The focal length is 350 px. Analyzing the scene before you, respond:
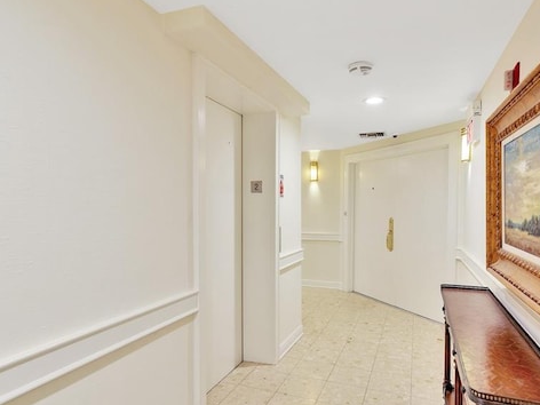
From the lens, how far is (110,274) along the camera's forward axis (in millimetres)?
1362

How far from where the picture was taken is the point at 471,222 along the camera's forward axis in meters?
2.83

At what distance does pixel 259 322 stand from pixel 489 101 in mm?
2379

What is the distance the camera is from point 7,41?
1.02 metres

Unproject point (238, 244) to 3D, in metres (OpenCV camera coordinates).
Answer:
(-0.26, 0.35, 2.99)

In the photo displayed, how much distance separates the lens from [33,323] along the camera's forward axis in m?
1.09

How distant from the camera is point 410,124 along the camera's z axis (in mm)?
3765

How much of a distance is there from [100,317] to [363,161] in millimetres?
4437

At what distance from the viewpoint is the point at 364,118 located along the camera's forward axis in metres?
3.51

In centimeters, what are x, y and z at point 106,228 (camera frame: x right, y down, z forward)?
(-62, 10, 134)

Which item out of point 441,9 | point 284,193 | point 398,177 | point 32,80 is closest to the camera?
point 32,80

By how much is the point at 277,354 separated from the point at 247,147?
1.76 metres

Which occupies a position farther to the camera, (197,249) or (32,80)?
(197,249)

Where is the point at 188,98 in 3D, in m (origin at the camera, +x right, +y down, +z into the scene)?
(-0.42, -0.53, 1.81)

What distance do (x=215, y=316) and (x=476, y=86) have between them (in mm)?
2562

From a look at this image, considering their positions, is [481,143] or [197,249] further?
[481,143]

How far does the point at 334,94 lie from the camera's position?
2788mm

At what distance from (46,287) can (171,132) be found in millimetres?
856

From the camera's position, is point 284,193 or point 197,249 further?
point 284,193

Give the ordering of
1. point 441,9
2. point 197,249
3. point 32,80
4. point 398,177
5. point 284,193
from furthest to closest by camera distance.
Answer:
point 398,177 > point 284,193 > point 197,249 > point 441,9 > point 32,80

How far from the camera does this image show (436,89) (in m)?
2.63

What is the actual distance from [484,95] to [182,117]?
83.0 inches

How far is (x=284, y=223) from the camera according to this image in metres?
3.14
